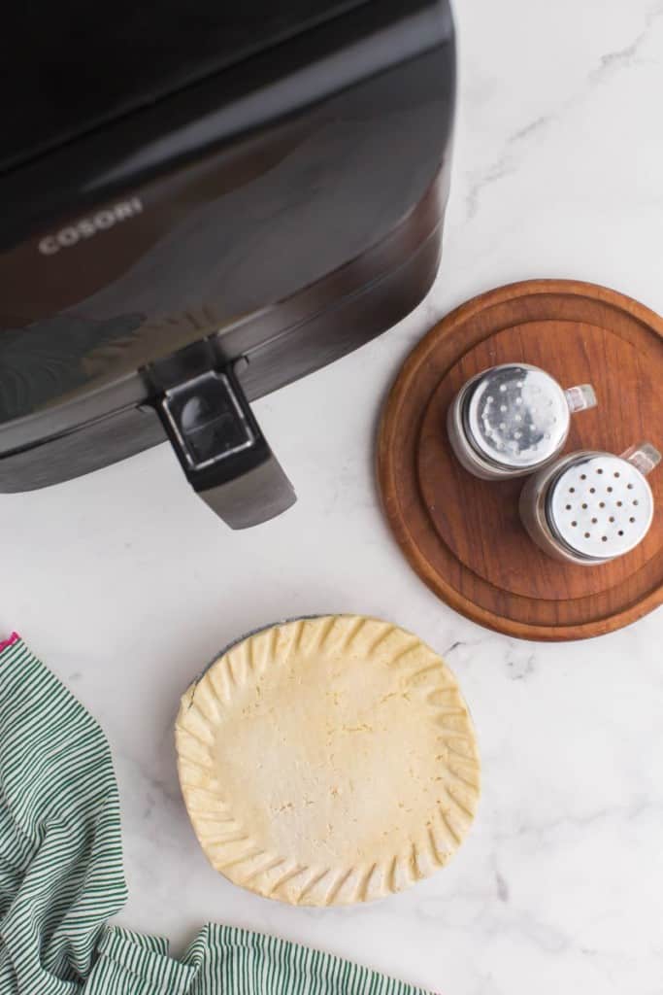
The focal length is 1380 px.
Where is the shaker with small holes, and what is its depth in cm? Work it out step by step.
Pixel: (512, 421)
Edge pixels: (452, 445), (589, 387)
Apparent span = sqrt((589 - 452)^2 + (445 - 387)^2) = 149 px
Physical span ≈ 7.3 cm
Depth = focal length * physical span / apparent span = 1380 * 7.3 / 149 = 67.6 cm
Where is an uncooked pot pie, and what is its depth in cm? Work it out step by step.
Pixel: (328, 761)
Edge pixels: (179, 752), (478, 771)
Apparent span = sqrt((478 - 179)^2 + (771 - 752)^2) = 300 px
Physical span ≈ 15.7 cm
Depth = focal length * physical span / apparent span = 1380 * 15.7 / 300 = 72.2 cm
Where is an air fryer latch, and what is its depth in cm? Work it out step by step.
Pixel: (224, 448)
Edge pixels: (184, 380), (266, 520)
Apparent span = sqrt((266 - 184)^2 + (520 - 380)^2) = 162 px
Physical span ≈ 6.4 cm
Depth = focal length * physical span / apparent span = 1380 * 6.4 / 162 = 54.5 cm
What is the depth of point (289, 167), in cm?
47.8
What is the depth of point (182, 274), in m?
0.493
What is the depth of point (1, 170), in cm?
47.2
